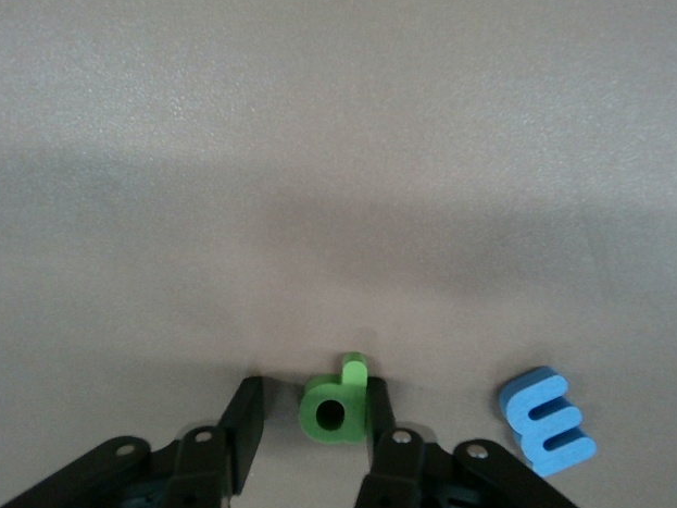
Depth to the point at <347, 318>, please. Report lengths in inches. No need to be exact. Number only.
6

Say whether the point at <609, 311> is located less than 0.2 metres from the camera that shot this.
yep

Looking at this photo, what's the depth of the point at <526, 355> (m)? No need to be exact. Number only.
0.15

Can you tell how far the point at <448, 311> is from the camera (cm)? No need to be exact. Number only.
15

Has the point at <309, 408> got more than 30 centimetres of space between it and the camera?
nope

